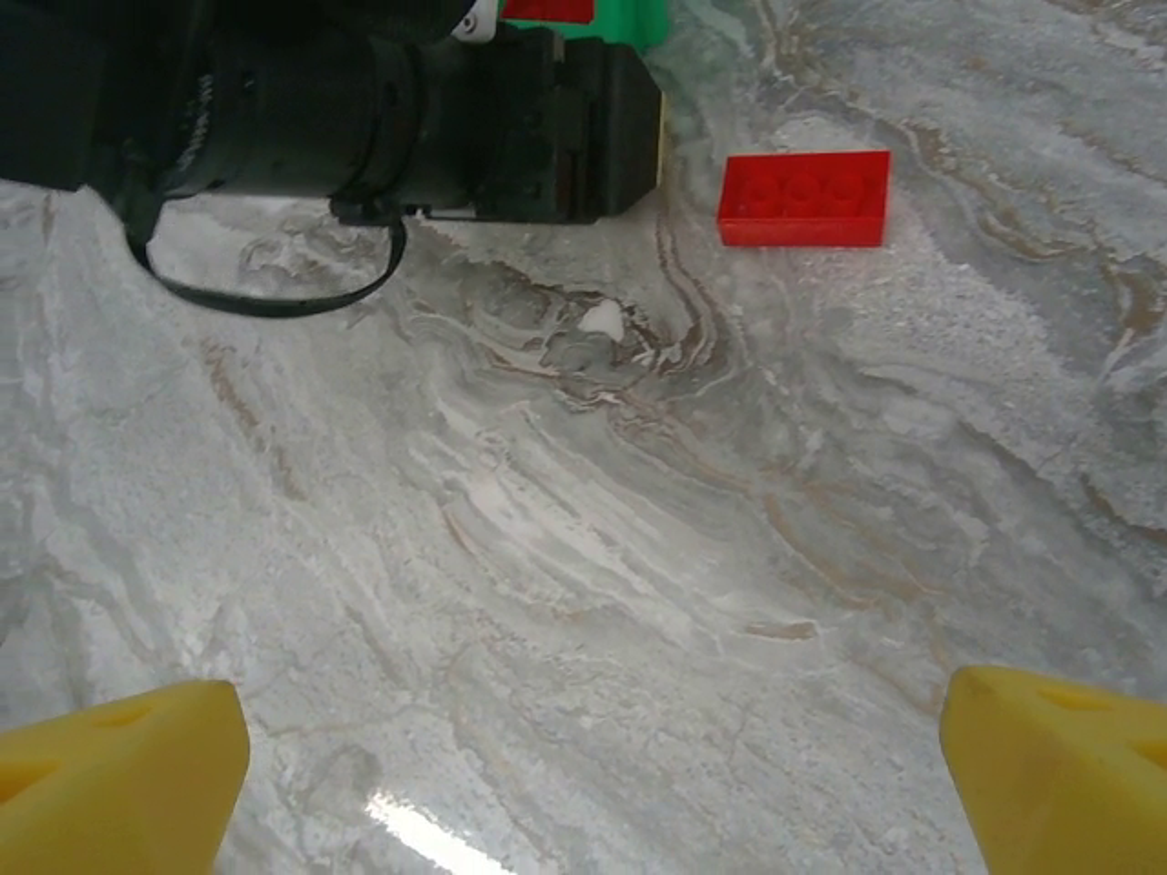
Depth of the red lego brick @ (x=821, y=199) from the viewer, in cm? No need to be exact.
Roughly 27 cm.

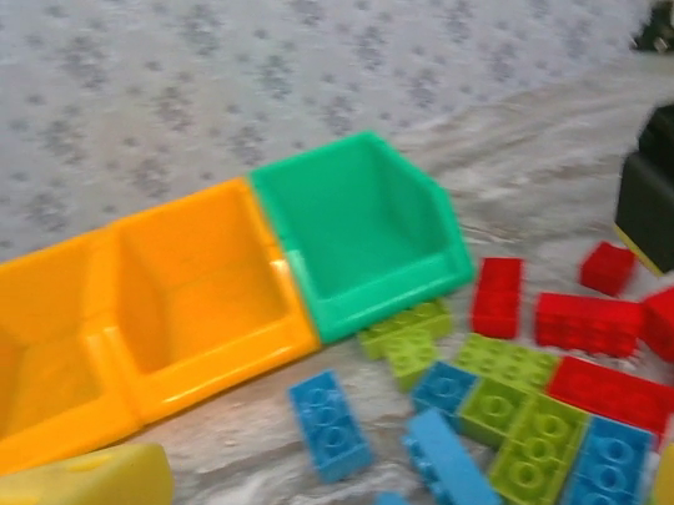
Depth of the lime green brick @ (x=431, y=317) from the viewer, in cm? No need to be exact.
Roughly 34 cm.

